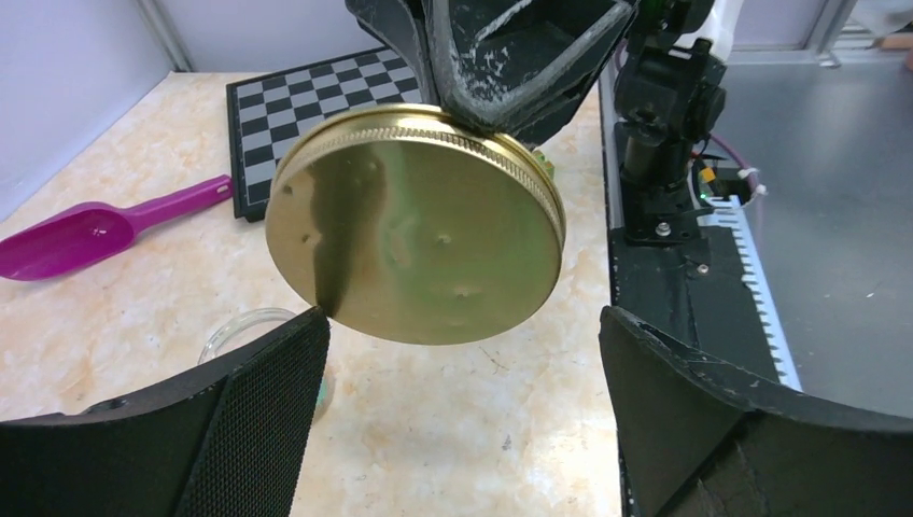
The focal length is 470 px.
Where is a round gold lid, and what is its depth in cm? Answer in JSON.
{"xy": [417, 212], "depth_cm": 11.0}
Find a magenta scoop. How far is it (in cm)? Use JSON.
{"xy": [93, 231], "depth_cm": 47.8}
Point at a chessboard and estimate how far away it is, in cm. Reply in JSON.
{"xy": [283, 101], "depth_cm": 64.8}
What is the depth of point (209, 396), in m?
0.08
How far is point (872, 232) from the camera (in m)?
0.44
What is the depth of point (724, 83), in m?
0.62
